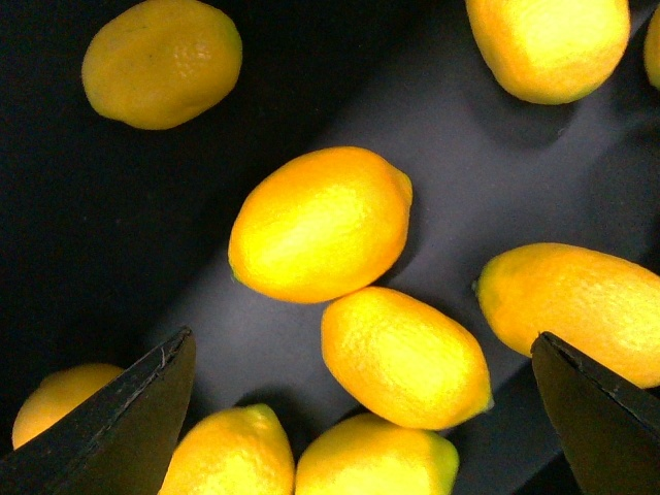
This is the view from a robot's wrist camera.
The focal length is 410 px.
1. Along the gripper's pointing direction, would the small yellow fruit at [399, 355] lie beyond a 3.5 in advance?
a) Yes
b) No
b
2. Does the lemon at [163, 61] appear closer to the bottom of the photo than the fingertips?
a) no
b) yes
a
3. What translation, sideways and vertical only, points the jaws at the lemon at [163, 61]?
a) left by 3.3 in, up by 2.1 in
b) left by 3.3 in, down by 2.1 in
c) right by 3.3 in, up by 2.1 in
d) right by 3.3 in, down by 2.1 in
a
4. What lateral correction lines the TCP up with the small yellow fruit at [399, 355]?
Right by 0.8 in
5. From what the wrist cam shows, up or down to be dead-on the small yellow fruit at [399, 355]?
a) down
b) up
a
